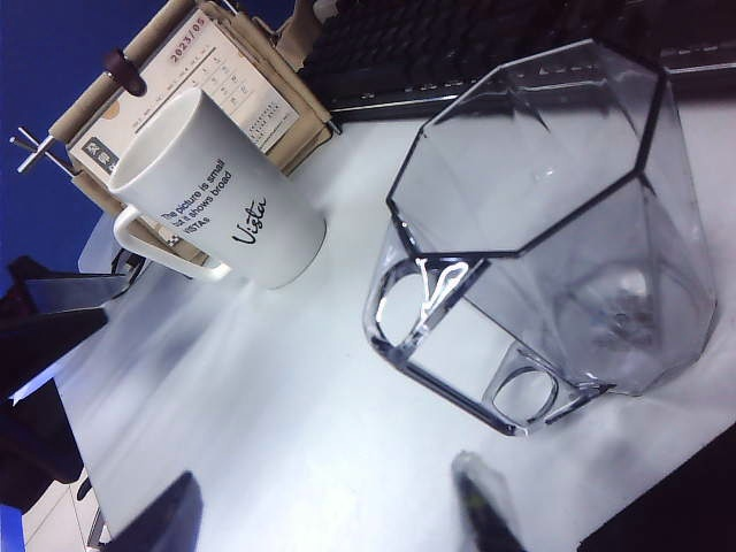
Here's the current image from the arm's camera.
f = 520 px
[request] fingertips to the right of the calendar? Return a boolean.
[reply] True
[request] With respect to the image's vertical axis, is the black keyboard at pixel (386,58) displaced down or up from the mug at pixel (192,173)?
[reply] up
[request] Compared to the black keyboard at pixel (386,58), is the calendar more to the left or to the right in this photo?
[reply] left
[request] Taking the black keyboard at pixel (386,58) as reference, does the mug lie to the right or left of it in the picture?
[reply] left
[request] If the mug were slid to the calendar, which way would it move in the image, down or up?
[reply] up
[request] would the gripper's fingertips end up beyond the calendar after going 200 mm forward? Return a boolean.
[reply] False
